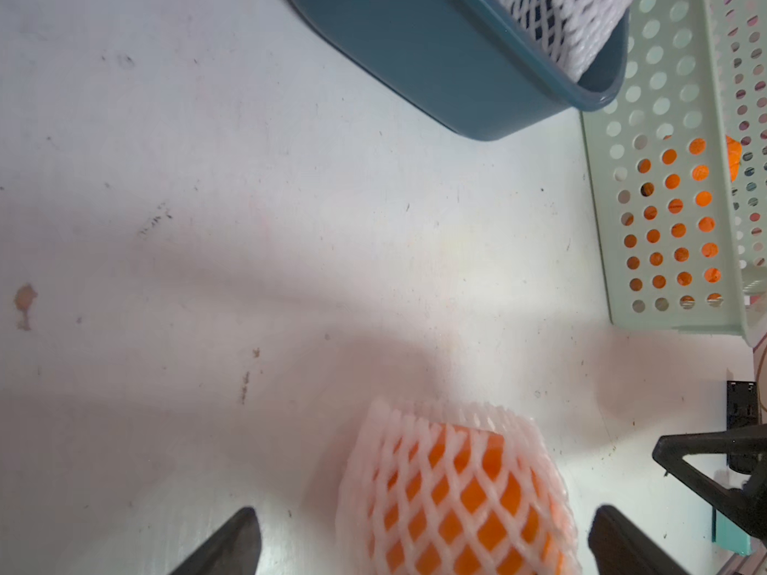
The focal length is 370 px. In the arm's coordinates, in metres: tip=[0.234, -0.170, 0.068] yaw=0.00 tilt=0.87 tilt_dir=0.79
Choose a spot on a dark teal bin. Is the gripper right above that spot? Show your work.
Dark teal bin: pixel (447, 50)
Spot straight below the gripper: (331, 477)
Offset right in the image ~ 0.019 m
Offset up in the image ~ 0.143 m
Image right, in the arm's axes = (cos(yaw), sin(yaw)) = (cos(0.00), sin(0.00)) = (1.000, 0.000)
Image up, in the arm's axes = (-sin(yaw), cos(yaw)) = (0.000, 1.000)
Move = offset right * image right + offset up * image up = 0.019 * (1.000, 0.000) + 0.143 * (0.000, 1.000) = (0.019, 0.143) m
Target = tip + move = (0.234, -0.170) + (0.019, 0.143) = (0.253, -0.027) m
Length of the move = sqrt(0.019**2 + 0.143**2) = 0.144 m
Lined up (within 0.02 m)? 0.144 >= 0.02, so no
